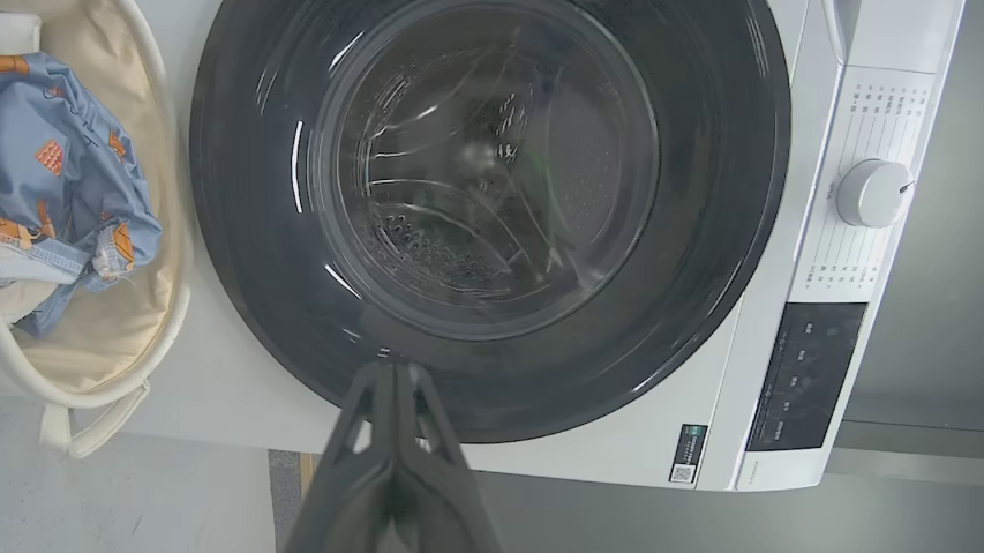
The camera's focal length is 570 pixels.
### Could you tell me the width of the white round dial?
Probably around 5.3 centimeters.

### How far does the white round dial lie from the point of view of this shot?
It's roughly 42.2 centimeters from the lens.

